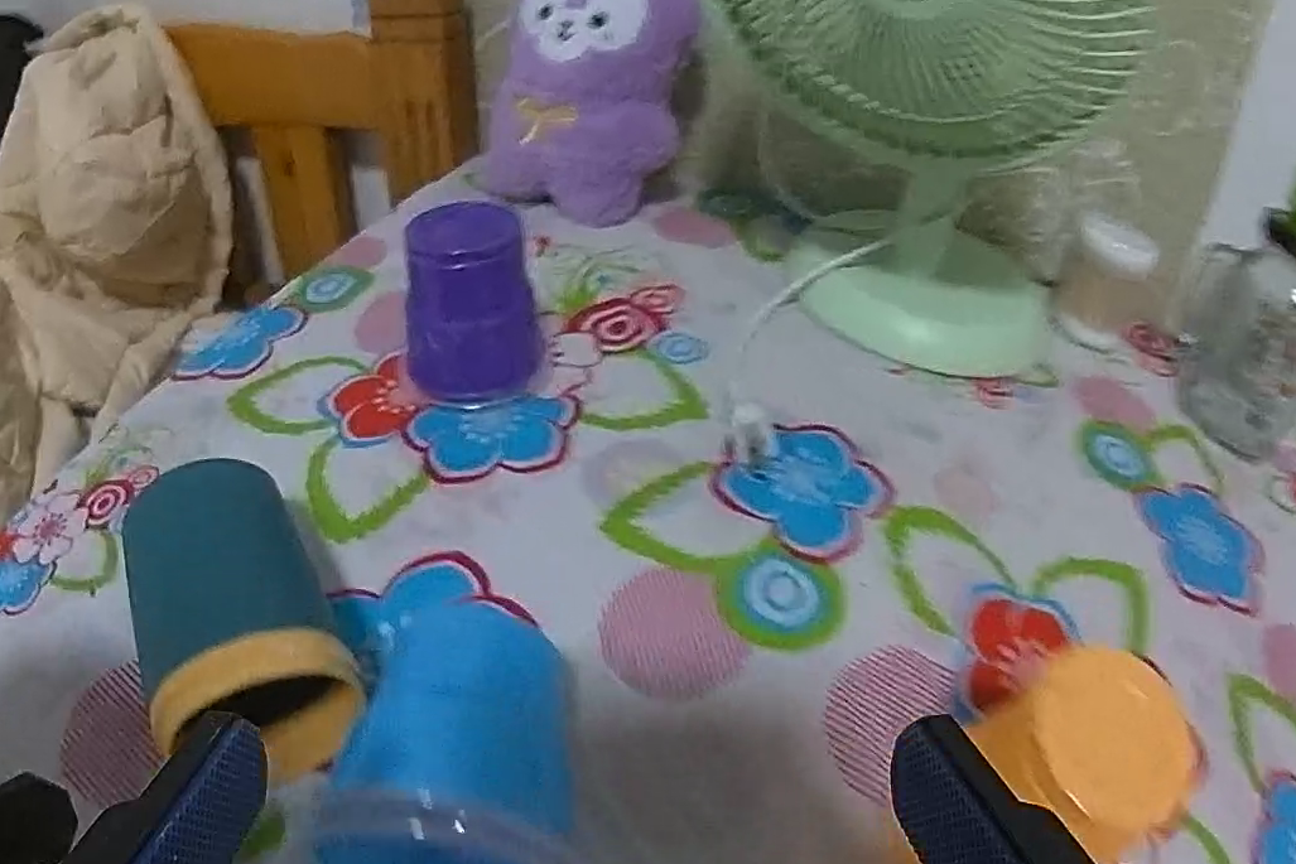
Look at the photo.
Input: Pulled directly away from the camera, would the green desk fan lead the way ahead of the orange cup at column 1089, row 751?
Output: yes
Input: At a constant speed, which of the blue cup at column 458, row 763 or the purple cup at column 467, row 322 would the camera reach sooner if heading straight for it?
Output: the blue cup
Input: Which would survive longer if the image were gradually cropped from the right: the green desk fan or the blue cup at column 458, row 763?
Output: the blue cup
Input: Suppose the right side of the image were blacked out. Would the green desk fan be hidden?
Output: yes
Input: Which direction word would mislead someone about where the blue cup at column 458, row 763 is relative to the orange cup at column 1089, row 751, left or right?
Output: right
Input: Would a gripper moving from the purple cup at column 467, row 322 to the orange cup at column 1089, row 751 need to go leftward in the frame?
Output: no
